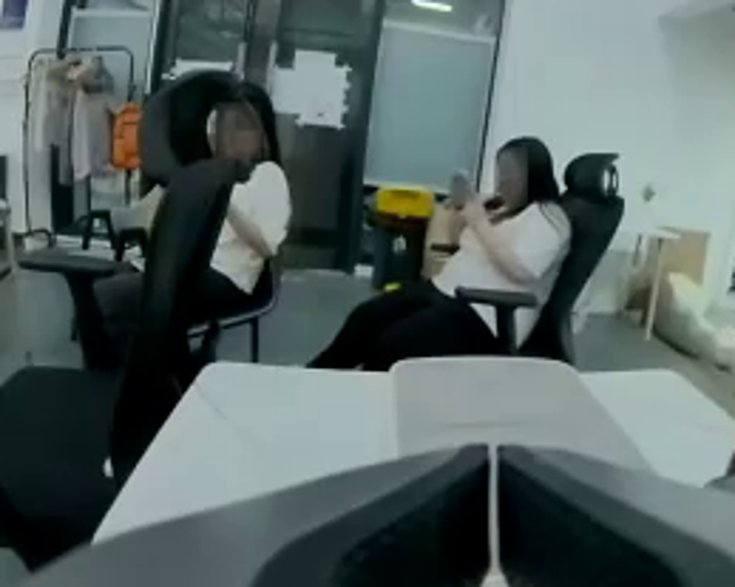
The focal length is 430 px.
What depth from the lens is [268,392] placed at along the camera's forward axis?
1.747ft

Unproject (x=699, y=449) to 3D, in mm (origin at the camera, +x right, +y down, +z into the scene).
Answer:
(372, 200, 393)

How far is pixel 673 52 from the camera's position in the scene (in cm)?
234.3

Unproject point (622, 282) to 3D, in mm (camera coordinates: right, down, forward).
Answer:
(1876, -50, 2803)

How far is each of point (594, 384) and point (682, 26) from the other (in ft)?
11.183

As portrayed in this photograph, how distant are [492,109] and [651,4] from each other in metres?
1.518

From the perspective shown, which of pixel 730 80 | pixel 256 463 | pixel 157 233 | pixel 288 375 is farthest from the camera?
pixel 730 80

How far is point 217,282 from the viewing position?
1483 mm

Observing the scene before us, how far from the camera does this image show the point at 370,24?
2.757m

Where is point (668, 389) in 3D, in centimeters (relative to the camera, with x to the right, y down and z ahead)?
(42.5, 15.6, 51.9)

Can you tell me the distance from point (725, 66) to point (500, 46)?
1908 millimetres

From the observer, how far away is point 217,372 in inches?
22.04

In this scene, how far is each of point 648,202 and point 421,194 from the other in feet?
5.281

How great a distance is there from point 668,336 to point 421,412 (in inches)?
114.59

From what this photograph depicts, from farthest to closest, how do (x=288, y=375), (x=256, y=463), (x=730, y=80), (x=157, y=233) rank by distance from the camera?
(x=730, y=80)
(x=288, y=375)
(x=157, y=233)
(x=256, y=463)

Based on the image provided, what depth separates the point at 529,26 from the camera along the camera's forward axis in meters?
2.448

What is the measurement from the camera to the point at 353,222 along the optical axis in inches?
126.10

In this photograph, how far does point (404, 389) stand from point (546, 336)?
0.992 m

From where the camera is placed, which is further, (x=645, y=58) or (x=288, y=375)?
(x=645, y=58)

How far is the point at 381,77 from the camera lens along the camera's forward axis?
9.604ft

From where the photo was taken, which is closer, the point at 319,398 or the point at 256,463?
the point at 256,463

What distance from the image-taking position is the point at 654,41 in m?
2.342
